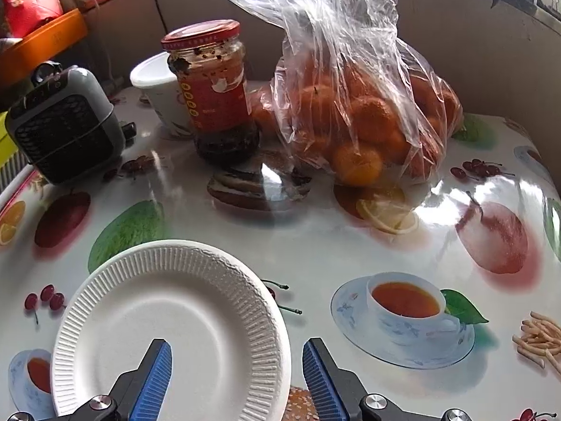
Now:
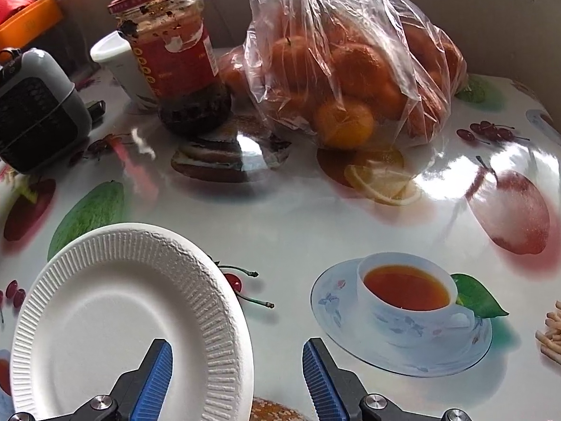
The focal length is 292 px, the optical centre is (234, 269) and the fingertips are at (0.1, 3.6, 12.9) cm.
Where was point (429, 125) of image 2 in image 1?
[427, 167]
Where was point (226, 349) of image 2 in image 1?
[268, 343]
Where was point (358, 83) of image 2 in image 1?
[372, 132]
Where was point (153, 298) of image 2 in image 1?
[202, 304]
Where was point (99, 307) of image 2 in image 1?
[148, 312]
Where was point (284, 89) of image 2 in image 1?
[309, 132]
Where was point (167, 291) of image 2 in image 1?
[214, 298]
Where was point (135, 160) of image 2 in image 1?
[172, 182]
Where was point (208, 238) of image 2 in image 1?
[244, 256]
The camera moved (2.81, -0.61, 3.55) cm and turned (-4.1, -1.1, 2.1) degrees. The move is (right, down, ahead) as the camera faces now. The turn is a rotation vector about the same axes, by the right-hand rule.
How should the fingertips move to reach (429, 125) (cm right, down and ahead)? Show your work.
Same point in image 1: (427, 167)
Lens distortion: too large to triangulate
Estimated depth: about 15.4 cm
Right of the camera: about 13.8 cm
Down from the camera: about -10.2 cm
Offset = (right, down, depth) - fingertips = (13.8, -10.2, 15.4) - (0.1, 3.6, 12.9) = (13.7, -13.8, 2.5) cm
Between the fingers? no
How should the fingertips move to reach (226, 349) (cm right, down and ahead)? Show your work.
Same point in image 1: (268, 343)
Lens distortion: small
Without the rotation = (268, 343) rotated by (4.1, 1.1, -2.1) degrees = (275, 320)
Disparity in x = 275 - 226 = 49 px
Pixels from centre = 275 - 234 = 41 px
Depth = (focal length * move right - pixels from centre * move ahead) / disparity = (292 * 2.81 - 41 * 3.55) / 49 = (820.52 - 145.55) / 49 = 674.97 / 49 = 13.8 cm
Right of the camera = (x - centre x) * depth / focal length = (226 - 234) * 13.8 / 292 = -0.4 cm
Down from the camera = (y - centre y) * depth / focal length = (349 - 269) * 13.8 / 292 = 3.8 cm
Offset = (right, down, depth) - fingertips = (-0.4, 3.8, 13.8) - (0.1, 3.6, 12.9) = (-0.5, 0.2, 0.9) cm
Between the fingers? maybe
